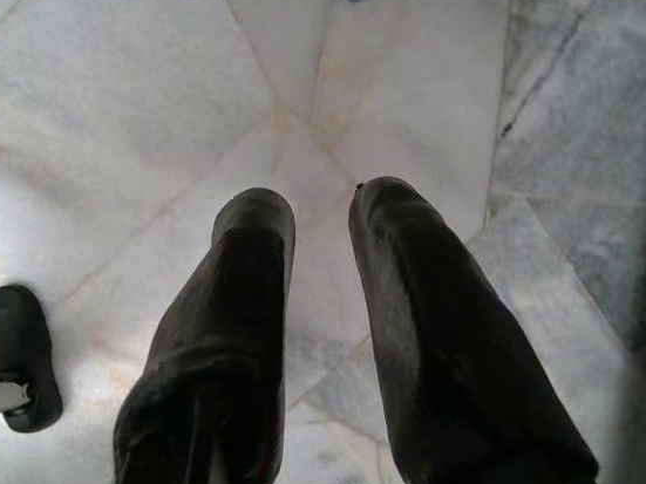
(1) Measure the straight-line distance from the surface at <422, 115> to the surface at <612, 46>.
Solution: about 29.9cm
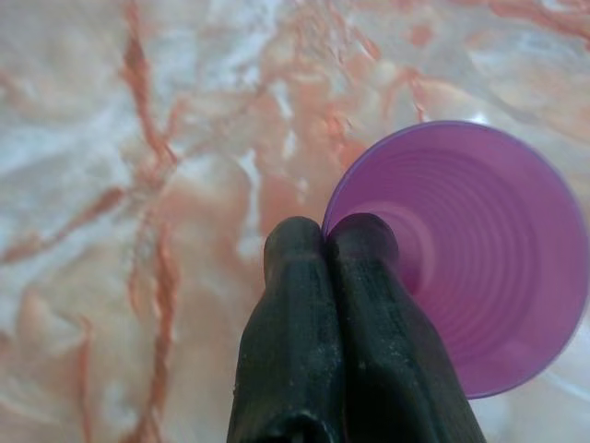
(2) Measure the straight-line distance from the surface at <470, 259> to the surface at <153, 146>.
Solution: about 20.4cm
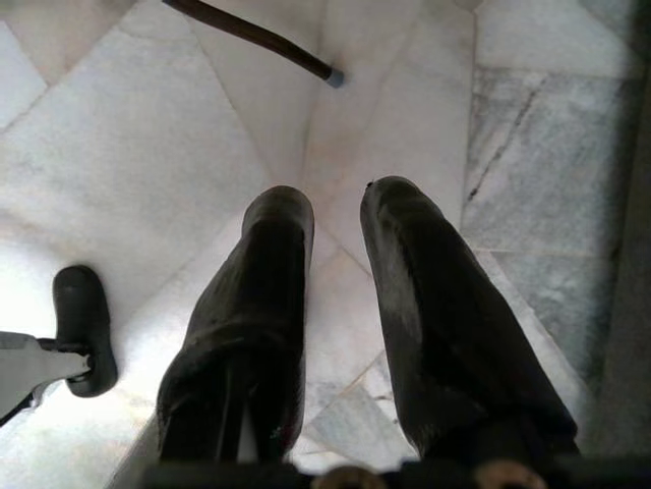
(3) Measure the straight-line distance from the surface at <241, 70> to the surface at <336, 185>.
Solution: about 22.7cm
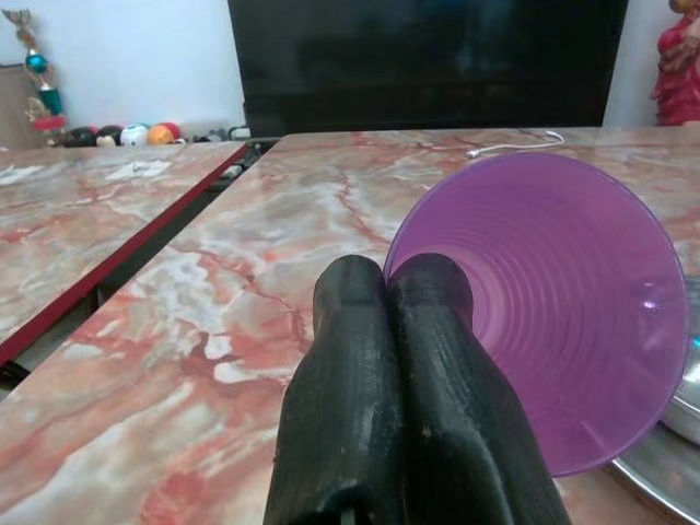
(4) Measure the straight-line distance from the surface at <216, 236> to the surface at <213, 316>.
Solution: about 17.0cm
